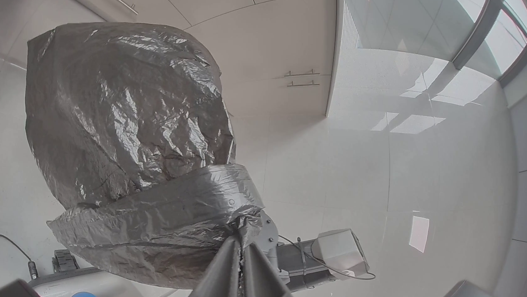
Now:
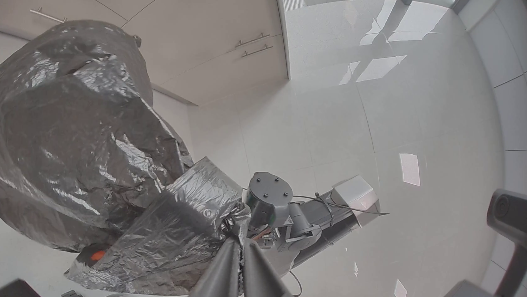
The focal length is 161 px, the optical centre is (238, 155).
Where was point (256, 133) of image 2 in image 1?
[280, 159]
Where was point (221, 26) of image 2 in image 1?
[276, 53]
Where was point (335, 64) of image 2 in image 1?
[373, 113]
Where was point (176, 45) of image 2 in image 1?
[229, 59]
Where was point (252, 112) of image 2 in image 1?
[282, 138]
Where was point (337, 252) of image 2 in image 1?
[321, 295]
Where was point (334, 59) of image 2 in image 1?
[374, 109]
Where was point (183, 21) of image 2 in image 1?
[242, 40]
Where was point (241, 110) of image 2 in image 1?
[272, 132]
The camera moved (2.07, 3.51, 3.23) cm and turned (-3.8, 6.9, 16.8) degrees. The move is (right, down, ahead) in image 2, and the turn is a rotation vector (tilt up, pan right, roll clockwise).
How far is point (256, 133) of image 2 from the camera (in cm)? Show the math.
In image 1: (280, 159)
Lens distortion: small
Corrected for the turn = (280, 159) rotated by (3.8, -6.9, -16.8) degrees = (258, 139)
Shift in y = 139 - 133 = 6 px, too small to triangulate
Depth by eye ≈ 100.6 cm
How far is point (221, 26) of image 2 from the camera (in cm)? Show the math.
In image 1: (276, 53)
Lens distortion: too large to triangulate
Depth by eye ≈ 50.3 cm
